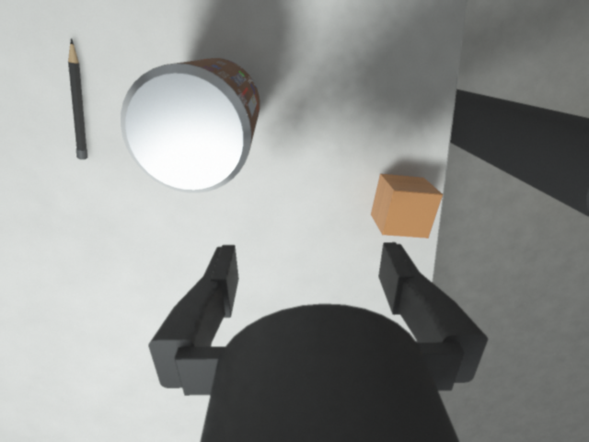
the depth at the can near x=191, y=122?
A: 168 mm
B: 111 mm
-> A
distance from camera to the spot at x=502, y=179?
A: 2299 mm
B: 1242 mm
-> B
Measure how far the block near x=405, y=205 and the pencil near x=77, y=103 are from each other.
A: 193 mm
B: 133 mm
C: 278 mm
D: 401 mm
-> C
Is the spot at x=149, y=6 farther from the camera than the spot at x=478, y=74, or is it the other way around?
A: the spot at x=149, y=6
B: the spot at x=478, y=74
-> B
Please report the distance between the lens and the block near x=405, y=205.
A: 284 mm
B: 484 mm
-> A
